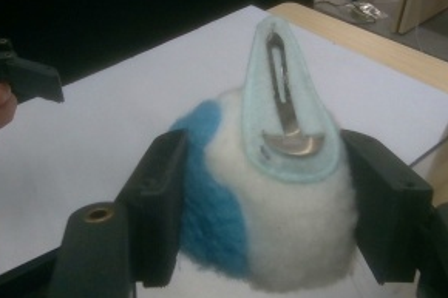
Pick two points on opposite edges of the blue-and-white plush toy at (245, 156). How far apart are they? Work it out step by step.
True size ≈ 3.9 cm
Opposite edges: (189, 160), (345, 150)
Apparent size = √((345 - 189)² + (160 - 150)²) = 156 px
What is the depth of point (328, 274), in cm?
7.8
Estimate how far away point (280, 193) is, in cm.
7.1
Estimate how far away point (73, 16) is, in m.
0.725
